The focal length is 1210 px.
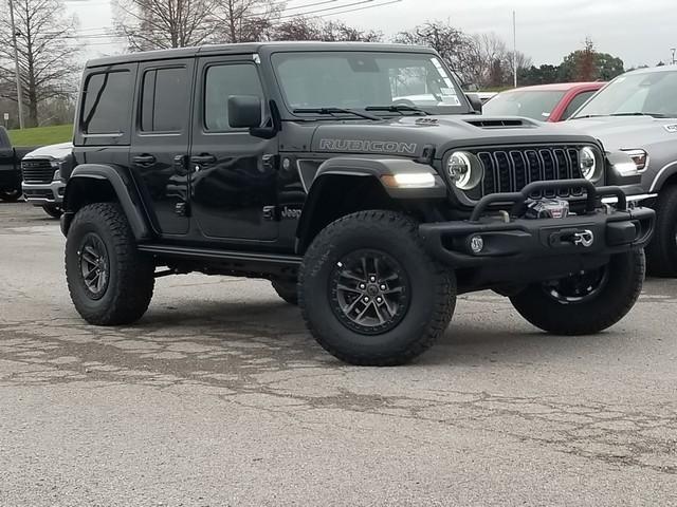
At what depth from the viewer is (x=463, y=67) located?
45031 mm

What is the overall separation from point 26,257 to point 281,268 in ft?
24.4

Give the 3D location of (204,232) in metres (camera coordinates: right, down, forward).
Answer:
(-0.90, -0.14, 8.12)

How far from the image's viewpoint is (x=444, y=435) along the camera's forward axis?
5438 millimetres

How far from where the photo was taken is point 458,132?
22.7 ft

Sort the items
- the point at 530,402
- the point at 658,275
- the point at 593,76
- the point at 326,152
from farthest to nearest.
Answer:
the point at 593,76
the point at 658,275
the point at 326,152
the point at 530,402

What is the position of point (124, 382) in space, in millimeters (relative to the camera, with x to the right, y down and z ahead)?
(-1216, 735, 6840)

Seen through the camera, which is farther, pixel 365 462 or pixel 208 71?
pixel 208 71

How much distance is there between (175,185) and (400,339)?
2.30m

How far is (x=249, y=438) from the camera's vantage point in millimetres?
5473

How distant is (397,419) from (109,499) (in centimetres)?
162

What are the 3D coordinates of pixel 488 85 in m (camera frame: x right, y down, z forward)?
(6.76, -7.62, 54.44)

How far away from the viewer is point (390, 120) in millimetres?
7496

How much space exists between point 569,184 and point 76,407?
303cm

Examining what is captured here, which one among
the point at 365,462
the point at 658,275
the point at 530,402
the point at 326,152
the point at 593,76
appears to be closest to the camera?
the point at 365,462

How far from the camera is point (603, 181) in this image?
7.54 meters

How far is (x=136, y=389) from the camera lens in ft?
21.9

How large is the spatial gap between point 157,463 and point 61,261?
8.95 m

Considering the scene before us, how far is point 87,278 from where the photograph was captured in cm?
901

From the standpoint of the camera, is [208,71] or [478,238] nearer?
[478,238]

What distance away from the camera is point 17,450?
17.7ft

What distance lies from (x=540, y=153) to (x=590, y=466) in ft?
8.86
